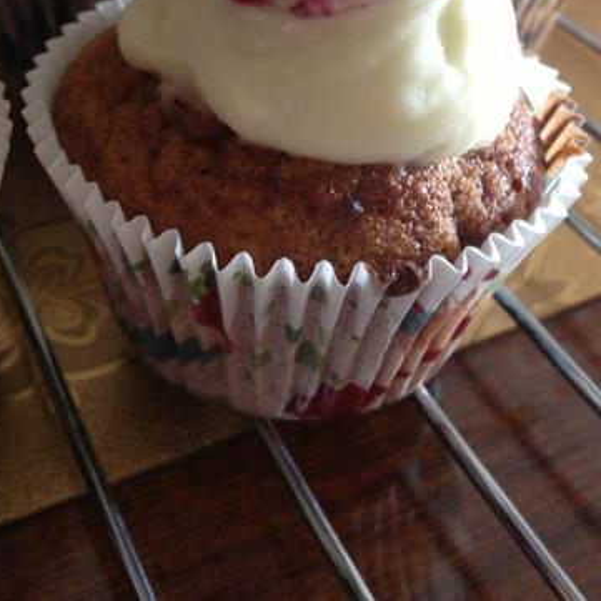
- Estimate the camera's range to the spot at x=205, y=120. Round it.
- 22 cm
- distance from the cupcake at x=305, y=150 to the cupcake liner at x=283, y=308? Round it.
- 2 cm
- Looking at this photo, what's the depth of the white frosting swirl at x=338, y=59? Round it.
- 21 cm
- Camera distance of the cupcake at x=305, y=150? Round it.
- 21 cm
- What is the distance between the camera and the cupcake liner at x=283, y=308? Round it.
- 21 cm
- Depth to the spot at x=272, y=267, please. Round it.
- 21 cm
